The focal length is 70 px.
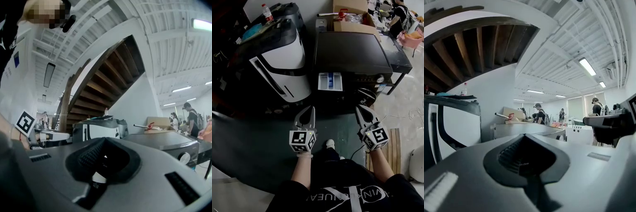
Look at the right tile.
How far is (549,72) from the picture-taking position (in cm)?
276.9

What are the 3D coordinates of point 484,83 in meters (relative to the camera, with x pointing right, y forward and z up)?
(-1.112, 1.503, 0.556)

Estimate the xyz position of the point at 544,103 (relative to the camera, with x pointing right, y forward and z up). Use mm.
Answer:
(1332, 6768, 196)

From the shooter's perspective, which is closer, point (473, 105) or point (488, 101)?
point (473, 105)

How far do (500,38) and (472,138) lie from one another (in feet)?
4.943

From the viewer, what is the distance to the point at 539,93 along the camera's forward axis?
16.753 feet

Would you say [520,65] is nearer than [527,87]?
Yes

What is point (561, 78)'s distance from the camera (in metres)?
3.247

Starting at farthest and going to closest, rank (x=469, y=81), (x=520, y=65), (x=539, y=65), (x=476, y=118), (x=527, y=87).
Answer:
(x=527, y=87) > (x=539, y=65) > (x=520, y=65) > (x=469, y=81) > (x=476, y=118)

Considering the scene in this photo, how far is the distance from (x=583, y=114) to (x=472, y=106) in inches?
270.95

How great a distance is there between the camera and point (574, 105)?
577.4 centimetres

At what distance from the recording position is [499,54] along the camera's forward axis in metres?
1.264

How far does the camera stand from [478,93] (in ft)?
4.694

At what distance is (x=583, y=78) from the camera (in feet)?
10.206

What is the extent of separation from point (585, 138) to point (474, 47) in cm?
443.0

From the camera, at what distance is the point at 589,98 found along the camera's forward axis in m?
5.251

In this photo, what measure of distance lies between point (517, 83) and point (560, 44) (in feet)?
9.196

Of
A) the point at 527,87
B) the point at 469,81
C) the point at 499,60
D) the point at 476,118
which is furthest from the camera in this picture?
the point at 527,87

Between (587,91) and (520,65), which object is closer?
(520,65)

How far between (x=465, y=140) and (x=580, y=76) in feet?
13.883

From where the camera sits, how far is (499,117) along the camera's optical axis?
1713 mm

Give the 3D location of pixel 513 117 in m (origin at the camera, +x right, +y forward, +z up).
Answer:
(-0.299, 1.255, -0.203)

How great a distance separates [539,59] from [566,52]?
2.773 ft
